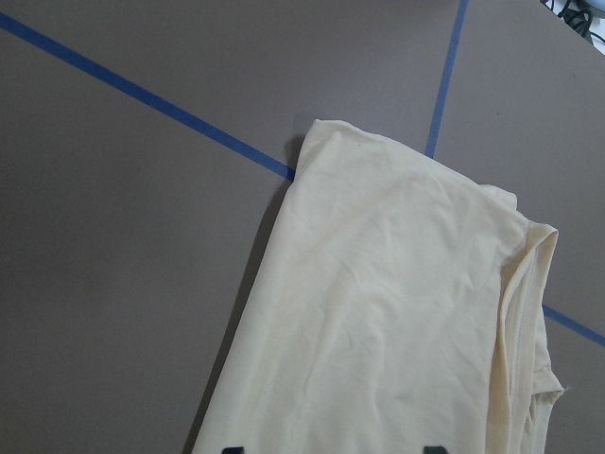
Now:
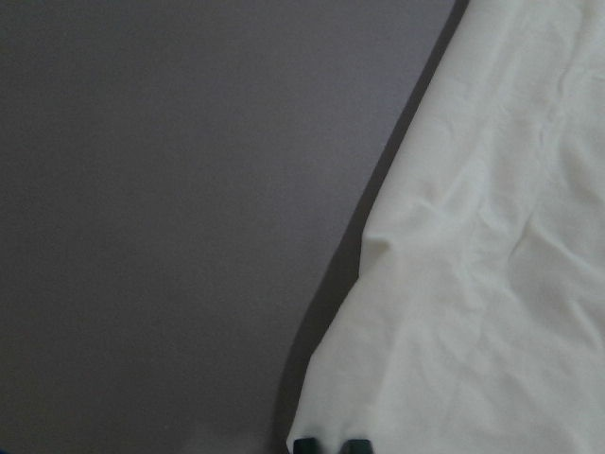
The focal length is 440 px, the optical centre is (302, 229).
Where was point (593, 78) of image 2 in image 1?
[335, 366]
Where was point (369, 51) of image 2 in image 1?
[145, 423]
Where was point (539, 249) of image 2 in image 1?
out of view
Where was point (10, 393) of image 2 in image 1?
out of view
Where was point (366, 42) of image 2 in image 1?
[142, 416]
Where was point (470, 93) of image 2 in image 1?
[231, 424]
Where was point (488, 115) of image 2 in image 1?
[247, 437]
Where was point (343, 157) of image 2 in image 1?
out of view
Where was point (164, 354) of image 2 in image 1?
out of view
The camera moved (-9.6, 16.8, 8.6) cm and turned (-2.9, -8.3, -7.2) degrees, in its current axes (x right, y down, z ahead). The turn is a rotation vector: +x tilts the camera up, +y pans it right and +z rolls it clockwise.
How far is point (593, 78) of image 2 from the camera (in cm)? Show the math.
Same point in image 1: (335, 366)
Lens distortion: small
With the camera's turn undone = (335, 366) rotated by (2.9, 8.3, 7.2) degrees = (383, 351)
Disparity in y = 351 - 78 = 273 px
Pixels from centre = 351 - 229 = 122 px
Depth = (focal length * move down - pixels from centre * move ahead) / disparity = (440 * 16.8 - 122 * 8.6) / 273 = (7392 - 1049.2) / 273 = 6342.8 / 273 = 23.2 cm
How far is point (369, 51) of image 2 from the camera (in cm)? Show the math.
Same point in image 1: (145, 423)
Lens distortion: small
With the camera's turn undone = (145, 423) rotated by (2.9, 8.3, 7.2) degrees = (196, 374)
Disparity in y = 374 - 51 = 323 px
Pixels from centre = 374 - 229 = 145 px
Depth = (focal length * move down - pixels from centre * move ahead) / disparity = (440 * 16.8 - 145 * 8.6) / 323 = (7392 - 1247) / 323 = 6145 / 323 = 19.0 cm
